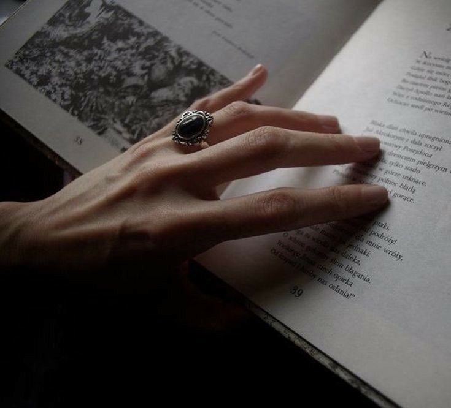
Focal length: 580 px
(1) Find the true width of the black oval gemstone at pixel (191, 127).
Solution: 0.009 m
(2) Find the true width of the ornate ring setting at pixel (192, 127).
Solution: 0.017 m
(3) Estimate how far the ornate ring setting at pixel (192, 127) lies from the black oval gemstone at pixel (191, 127) in the physical scene.
Solution: 0.001 m
(4) How far does the camera sit from the ornate ring setting at pixel (192, 127)?
Solution: 0.268 m
